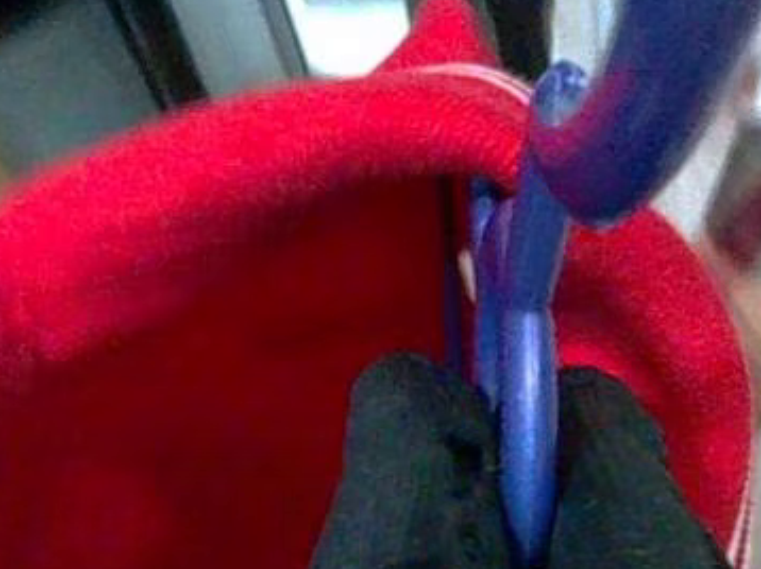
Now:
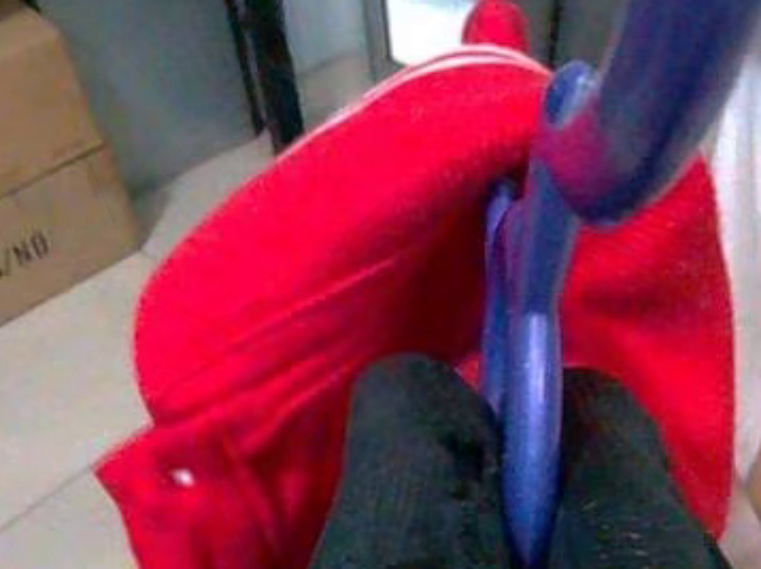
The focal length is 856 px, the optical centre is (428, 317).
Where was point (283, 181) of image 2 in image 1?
moved
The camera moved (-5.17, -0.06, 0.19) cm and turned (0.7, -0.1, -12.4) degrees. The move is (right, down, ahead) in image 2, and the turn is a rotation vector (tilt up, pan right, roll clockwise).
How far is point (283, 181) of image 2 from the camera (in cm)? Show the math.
In image 1: it moved, so can't triangulate
Depth by eye ~ 11.7 cm
